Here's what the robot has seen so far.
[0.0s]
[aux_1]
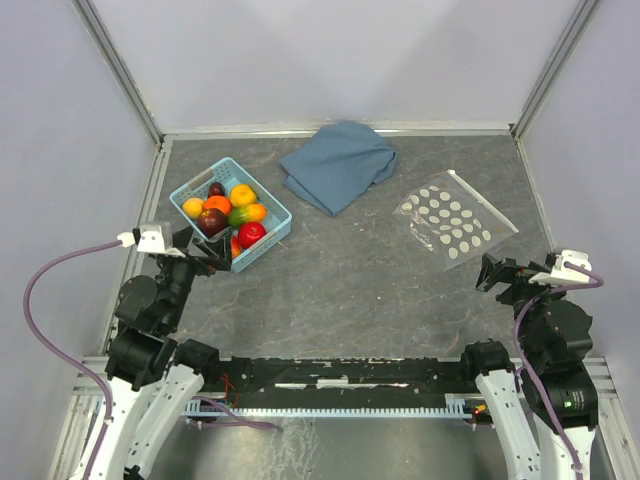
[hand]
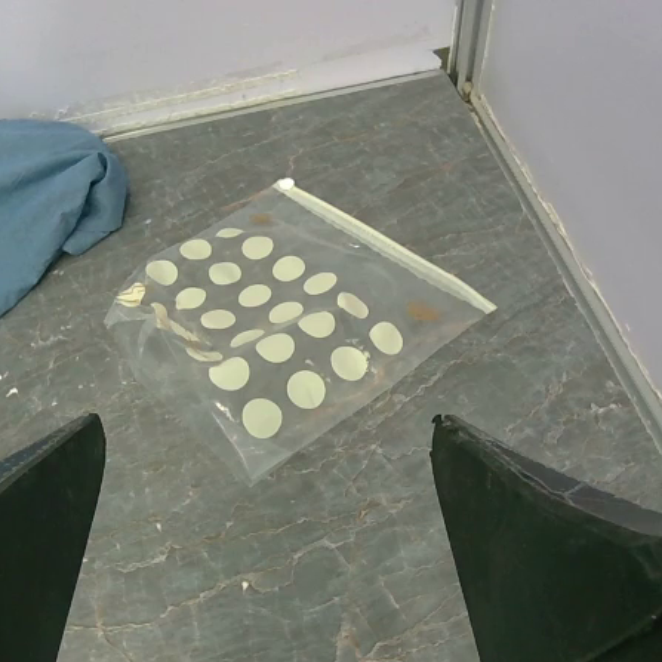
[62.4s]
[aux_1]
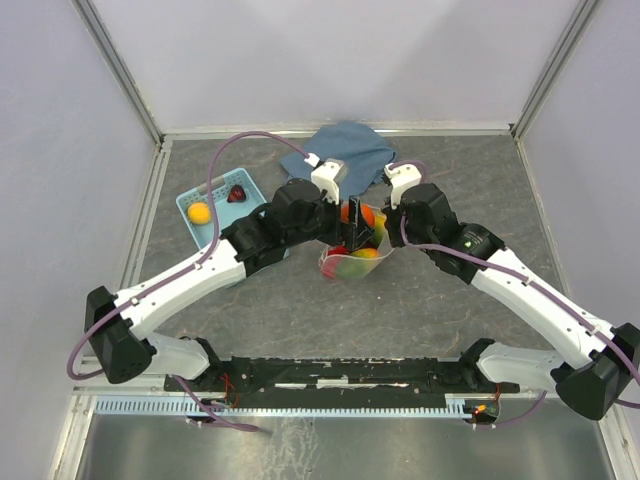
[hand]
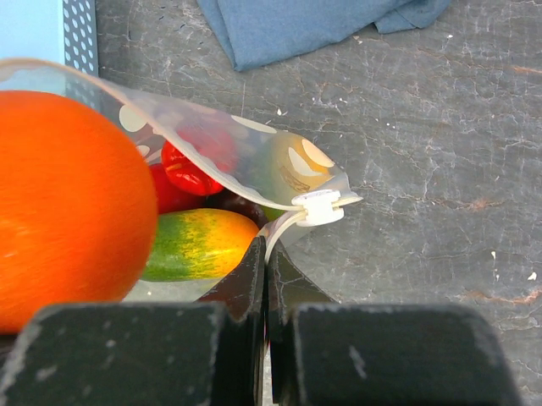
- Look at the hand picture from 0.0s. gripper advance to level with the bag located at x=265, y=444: 14.9 cm
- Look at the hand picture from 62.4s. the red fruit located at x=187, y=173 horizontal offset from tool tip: left: 6.5 cm
